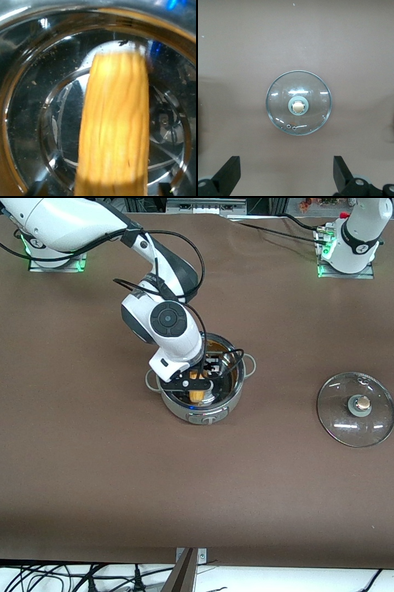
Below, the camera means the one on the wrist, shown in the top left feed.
the spot at pixel x=40, y=50 vs the corn at x=111, y=160, which is further away -> spot at pixel x=40, y=50
the spot at pixel x=138, y=44 vs the spot at pixel x=153, y=144, which is further away -> spot at pixel x=153, y=144
the spot at pixel x=109, y=101 vs the spot at pixel x=50, y=101, which is further away -> spot at pixel x=50, y=101
Estimate depth: the spot at pixel x=103, y=93. (in inches) No need to be exact. -> 6
Where along the depth axis is the spot at pixel x=93, y=145, counting from the camera in inches? No need to be exact. -> 6
